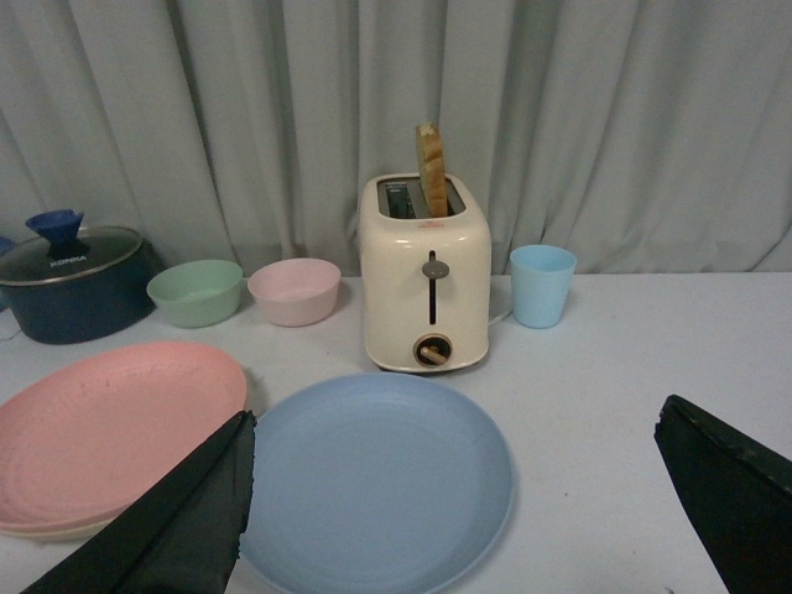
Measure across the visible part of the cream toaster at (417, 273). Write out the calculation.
Actual size ≈ 12.6 cm
Edge pixels: (361, 273), (490, 273)
Size in the image = 490 − 361 = 129 px
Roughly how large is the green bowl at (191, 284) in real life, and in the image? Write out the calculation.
Actual size ≈ 11.2 cm
Edge pixels: (149, 293), (240, 293)
Size in the image = 240 − 149 = 91 px
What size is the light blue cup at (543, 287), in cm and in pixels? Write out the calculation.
Actual size ≈ 10.2 cm
Edge pixels: (543, 245), (543, 327)
Size in the image = 327 − 245 = 82 px
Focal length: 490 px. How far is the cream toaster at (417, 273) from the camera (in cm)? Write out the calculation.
Distance = focal length × actual size / size in the image = 490 × 12.6 / 129 = 47.9 cm
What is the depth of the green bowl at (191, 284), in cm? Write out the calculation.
Distance = focal length × actual size / size in the image = 490 × 11.2 / 91 = 60.3 cm
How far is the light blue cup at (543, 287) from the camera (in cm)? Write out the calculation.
Distance = focal length × actual size / size in the image = 490 × 10.2 / 82 = 61.0 cm
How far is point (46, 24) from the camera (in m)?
0.528
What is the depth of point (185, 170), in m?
0.617
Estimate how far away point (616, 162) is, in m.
0.606
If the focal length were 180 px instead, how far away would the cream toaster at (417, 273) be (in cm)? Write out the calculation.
Distance = focal length × actual size / size in the image = 180 × 12.6 / 129 = 17.6 cm
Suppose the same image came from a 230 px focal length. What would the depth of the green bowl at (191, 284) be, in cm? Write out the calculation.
Distance = focal length × actual size / size in the image = 230 × 11.2 / 91 = 28.3 cm
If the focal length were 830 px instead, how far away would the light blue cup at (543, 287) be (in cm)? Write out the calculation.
Distance = focal length × actual size / size in the image = 830 × 10.2 / 82 = 103.2 cm
